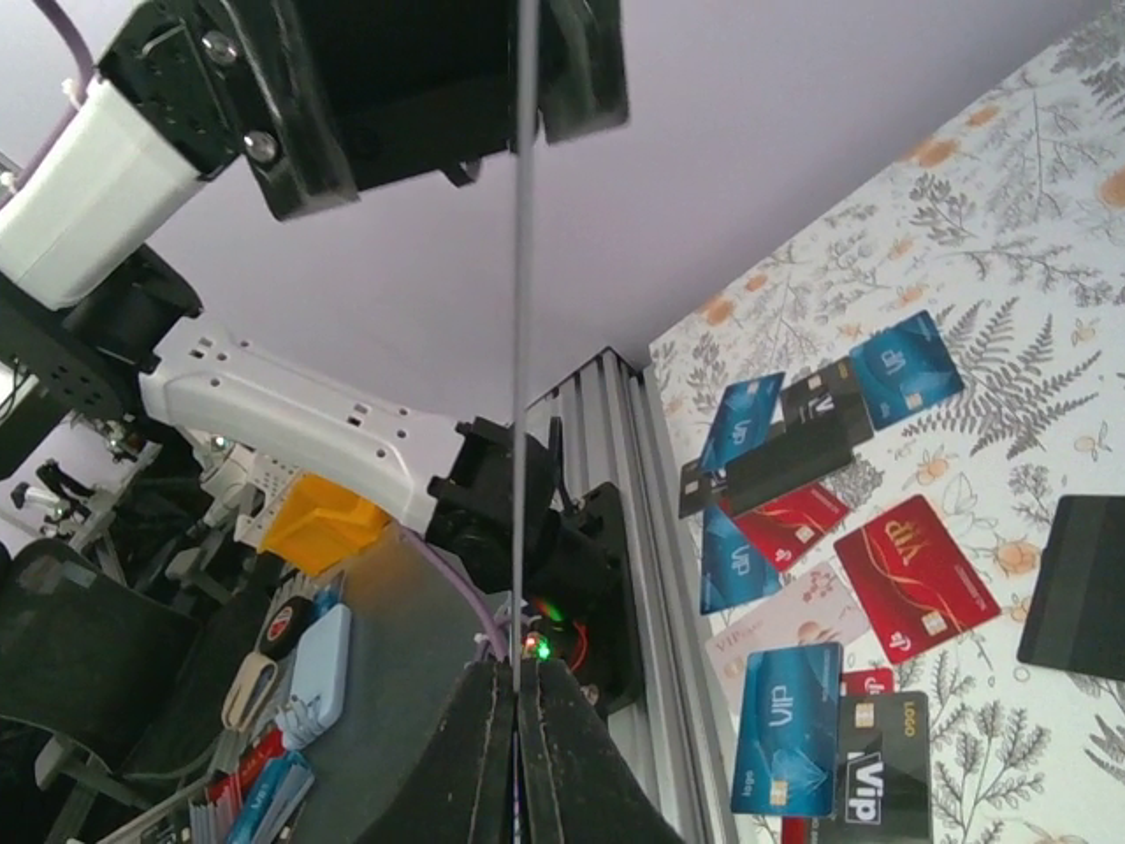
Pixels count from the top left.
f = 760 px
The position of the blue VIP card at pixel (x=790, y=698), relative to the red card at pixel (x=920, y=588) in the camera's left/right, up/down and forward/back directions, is 2in to the left, 2in down and 0in forward.
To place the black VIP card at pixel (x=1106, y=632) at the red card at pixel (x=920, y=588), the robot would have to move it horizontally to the left in the image.
